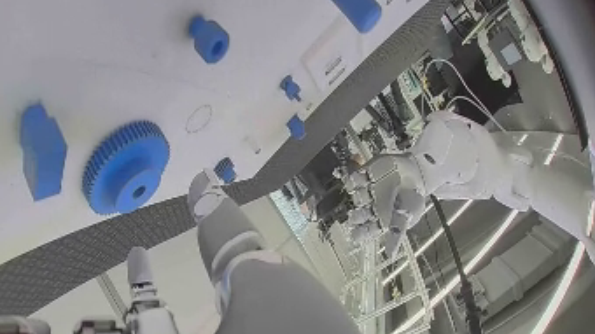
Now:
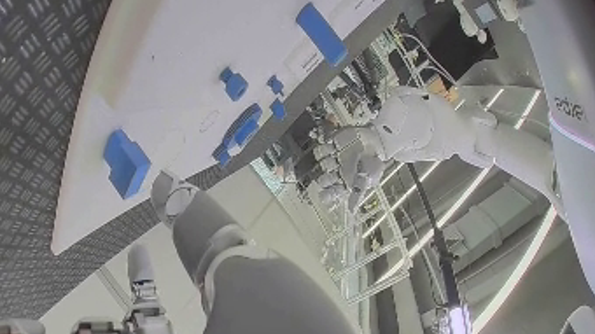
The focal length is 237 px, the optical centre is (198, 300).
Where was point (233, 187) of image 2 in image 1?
[252, 221]
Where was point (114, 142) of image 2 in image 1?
[30, 122]
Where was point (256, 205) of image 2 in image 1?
[274, 241]
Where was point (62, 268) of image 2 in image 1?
[16, 283]
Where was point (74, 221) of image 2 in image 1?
[8, 228]
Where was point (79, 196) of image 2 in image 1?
[4, 196]
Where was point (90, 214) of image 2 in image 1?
[32, 221]
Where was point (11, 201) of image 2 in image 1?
out of view
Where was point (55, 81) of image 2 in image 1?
out of view
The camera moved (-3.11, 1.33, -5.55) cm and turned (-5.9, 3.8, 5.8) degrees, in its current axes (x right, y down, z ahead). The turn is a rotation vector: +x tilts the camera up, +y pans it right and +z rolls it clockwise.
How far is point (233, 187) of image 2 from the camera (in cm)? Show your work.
Same point in image 1: (252, 221)
Lens distortion: too large to triangulate
Depth by eye ≈ 133.5 cm
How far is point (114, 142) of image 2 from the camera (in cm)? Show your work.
Same point in image 1: (30, 122)
Lens distortion: too large to triangulate
Depth by eye ≈ 11.2 cm
